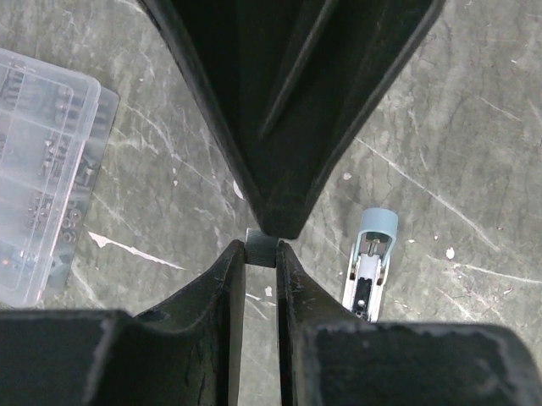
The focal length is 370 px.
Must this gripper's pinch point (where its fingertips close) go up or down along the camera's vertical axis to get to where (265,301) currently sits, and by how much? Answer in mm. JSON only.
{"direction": "down", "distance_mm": 62}

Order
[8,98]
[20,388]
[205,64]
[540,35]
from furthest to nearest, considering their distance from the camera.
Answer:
[8,98] → [540,35] → [205,64] → [20,388]

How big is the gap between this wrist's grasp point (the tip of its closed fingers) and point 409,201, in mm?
165

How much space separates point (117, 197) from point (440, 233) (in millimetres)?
274

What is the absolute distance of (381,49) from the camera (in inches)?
3.54

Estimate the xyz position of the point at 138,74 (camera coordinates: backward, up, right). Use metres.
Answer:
(-0.327, 0.115, -0.118)

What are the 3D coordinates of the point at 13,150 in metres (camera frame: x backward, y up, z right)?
(-0.312, 0.044, -0.218)

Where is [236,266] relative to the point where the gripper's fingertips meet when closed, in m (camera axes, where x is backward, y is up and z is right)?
(0.038, -0.001, -0.007)

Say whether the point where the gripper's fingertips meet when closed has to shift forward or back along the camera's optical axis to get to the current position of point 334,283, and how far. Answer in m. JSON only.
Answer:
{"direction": "forward", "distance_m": 0.137}

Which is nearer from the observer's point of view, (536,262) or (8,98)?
(536,262)

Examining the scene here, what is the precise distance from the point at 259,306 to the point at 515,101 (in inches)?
9.69

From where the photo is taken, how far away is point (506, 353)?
0.032 m

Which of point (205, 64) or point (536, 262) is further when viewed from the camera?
point (536, 262)

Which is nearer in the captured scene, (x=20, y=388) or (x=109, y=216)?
(x=20, y=388)

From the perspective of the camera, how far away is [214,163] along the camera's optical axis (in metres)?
0.310

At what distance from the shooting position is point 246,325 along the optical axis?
0.303 meters

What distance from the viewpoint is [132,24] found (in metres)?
0.328

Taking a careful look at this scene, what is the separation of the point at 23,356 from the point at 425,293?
280 millimetres

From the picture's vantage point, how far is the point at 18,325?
0.112 ft

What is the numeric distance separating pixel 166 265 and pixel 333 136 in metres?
0.254

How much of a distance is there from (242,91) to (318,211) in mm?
206

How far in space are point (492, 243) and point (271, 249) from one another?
0.665 feet

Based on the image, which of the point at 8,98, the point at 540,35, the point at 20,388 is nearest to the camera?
the point at 20,388

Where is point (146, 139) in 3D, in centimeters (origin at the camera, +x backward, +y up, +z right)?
(-32.5, 5.6, -11.0)

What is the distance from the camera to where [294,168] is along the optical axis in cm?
10.4

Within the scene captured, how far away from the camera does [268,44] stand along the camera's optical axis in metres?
0.088

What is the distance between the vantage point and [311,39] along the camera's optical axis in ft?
0.276
